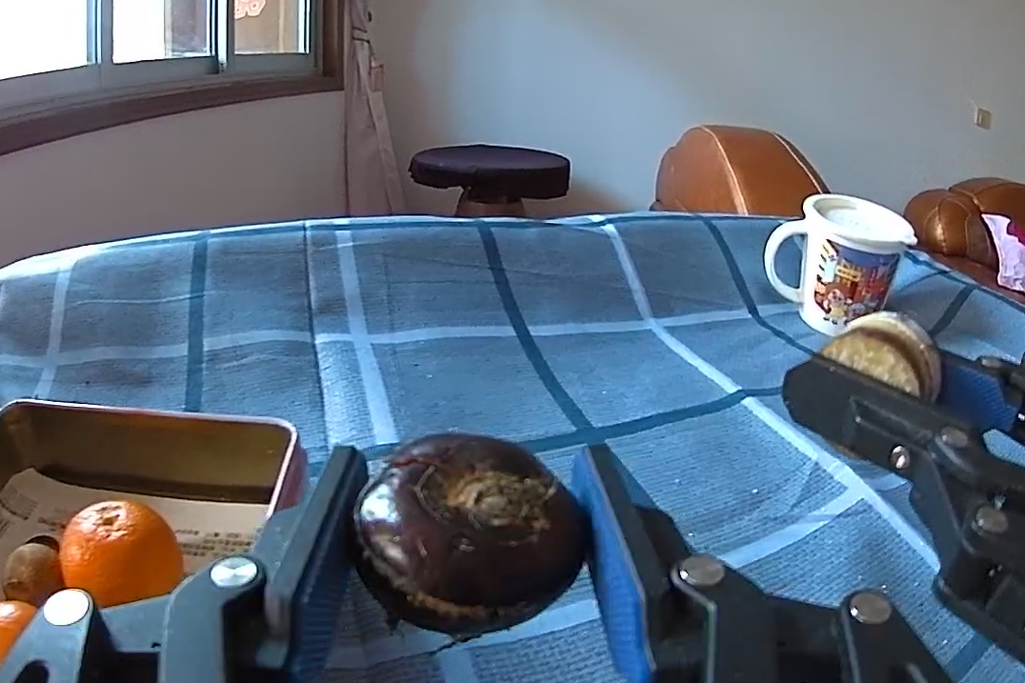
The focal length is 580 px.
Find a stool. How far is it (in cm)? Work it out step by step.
Location: (497, 178)
Endpoints: (412, 180), (569, 180)
Apparent size = 569 − 412 = 157 px
Real size ≈ 56.3 cm
Distance = focal length × real size / apparent size = 580 × 56.3 / 157 = 208.0 cm
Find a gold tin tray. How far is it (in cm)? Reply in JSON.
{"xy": [90, 445], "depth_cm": 21.6}
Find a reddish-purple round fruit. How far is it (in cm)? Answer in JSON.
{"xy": [466, 532], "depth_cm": 8.9}
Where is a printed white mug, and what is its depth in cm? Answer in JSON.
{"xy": [853, 248], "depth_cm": 36.3}
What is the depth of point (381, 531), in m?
0.09
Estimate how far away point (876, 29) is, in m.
1.83
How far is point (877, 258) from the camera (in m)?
0.36
